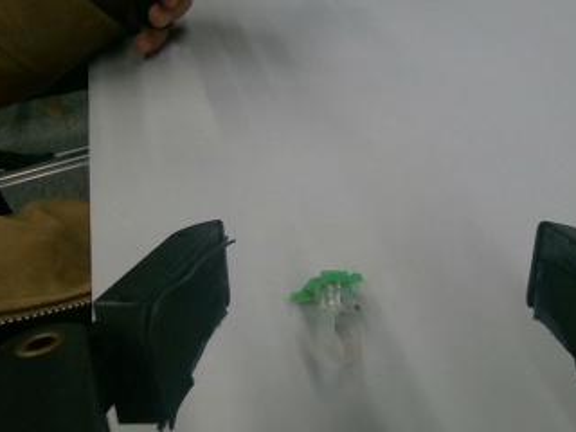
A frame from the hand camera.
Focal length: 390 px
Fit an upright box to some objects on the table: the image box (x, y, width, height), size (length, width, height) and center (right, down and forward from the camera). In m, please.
1. green and clear plastic clip: [290, 270, 74, 94]; [0.027, 0.026, 0.019]; [0.014, 0.038, 0.145] m

